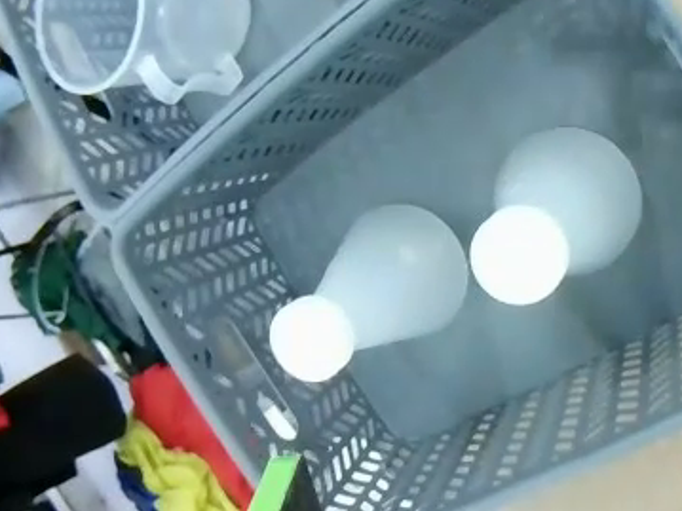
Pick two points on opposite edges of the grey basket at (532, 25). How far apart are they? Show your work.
True size: about 22.2 cm
Edge pixels: (326, 38), (602, 459)
Size in the image = sqrt((602 - 326)^2 + (459 - 38)^2) = 503 px
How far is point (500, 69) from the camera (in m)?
0.389
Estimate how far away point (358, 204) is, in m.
0.440
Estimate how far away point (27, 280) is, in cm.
157.0
